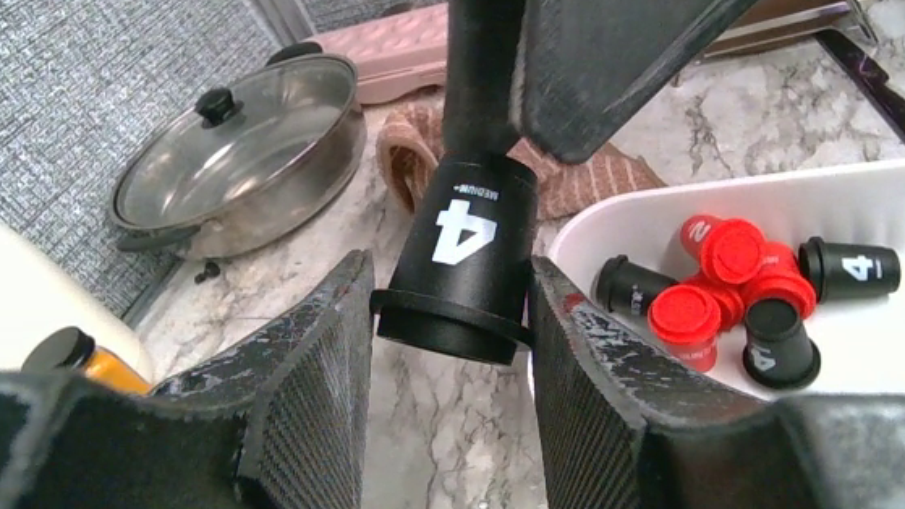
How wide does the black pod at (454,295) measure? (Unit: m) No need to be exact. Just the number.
0.03
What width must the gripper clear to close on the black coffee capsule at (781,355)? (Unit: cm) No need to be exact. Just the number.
3
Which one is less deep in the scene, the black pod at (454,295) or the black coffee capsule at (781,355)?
black pod
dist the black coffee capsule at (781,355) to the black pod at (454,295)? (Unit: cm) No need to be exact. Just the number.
24
